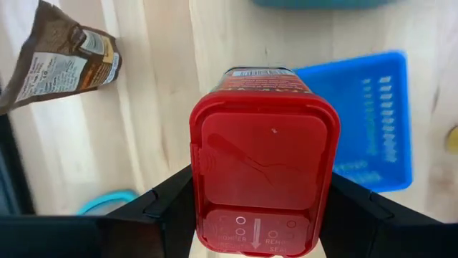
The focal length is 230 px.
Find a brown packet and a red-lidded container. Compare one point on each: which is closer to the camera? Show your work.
Brown packet: at (61, 56), depth ~ 18.0 cm
Red-lidded container: at (264, 182), depth ~ 7.7 cm
Compare the depths: 7.7 < 18.0
Answer: red-lidded container
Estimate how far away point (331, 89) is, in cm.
23.4
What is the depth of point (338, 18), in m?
0.223
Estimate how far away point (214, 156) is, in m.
0.075
